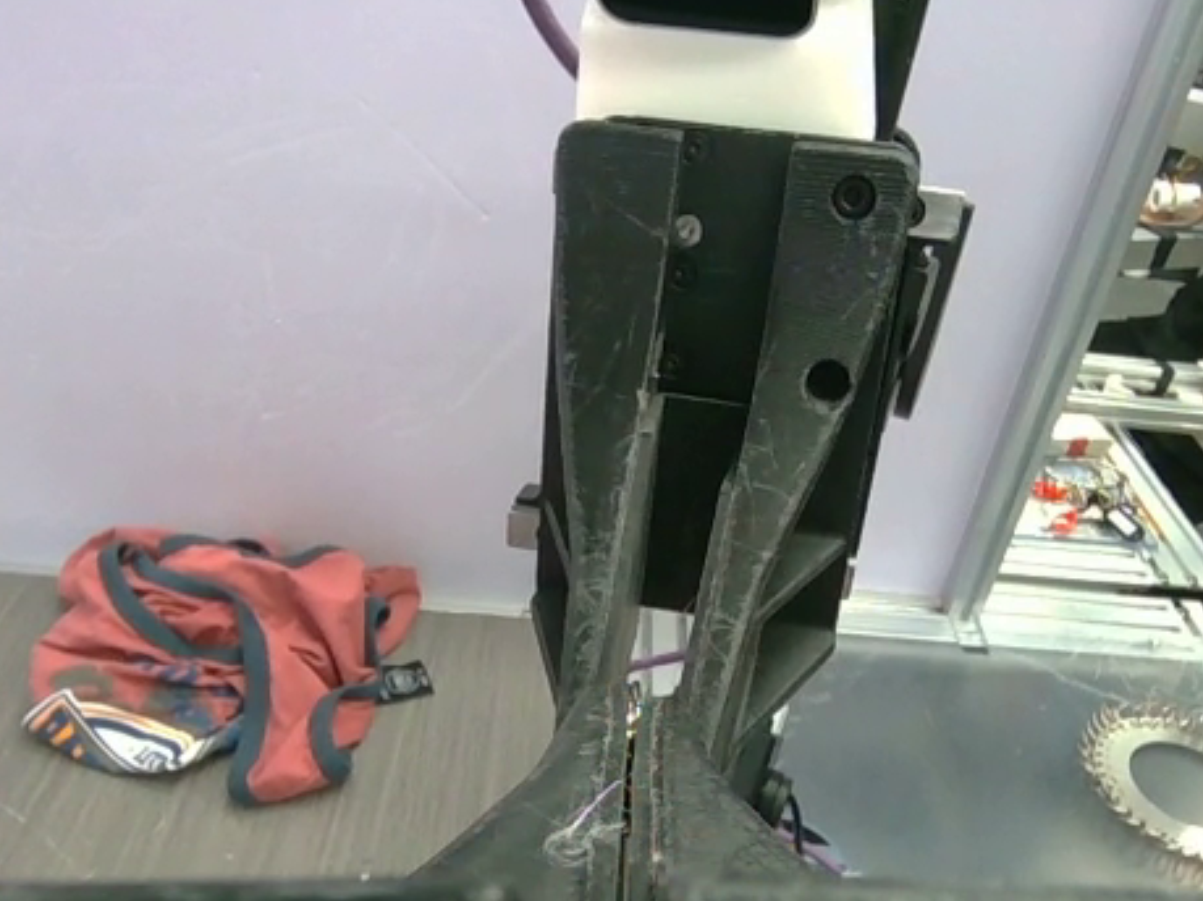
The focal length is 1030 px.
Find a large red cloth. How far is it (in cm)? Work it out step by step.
Pixel: (192, 650)
Endpoints: (57, 618), (380, 699)
Apparent span = √((380 - 57)² + (699 - 618)²) = 333 px
Actual span ≈ 23.4 cm
Depth = focal length · actual span / apparent span = 1030 · 23.4 / 333 = 72.4 cm
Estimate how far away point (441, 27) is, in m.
0.635
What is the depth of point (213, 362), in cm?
77.6
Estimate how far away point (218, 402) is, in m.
0.796
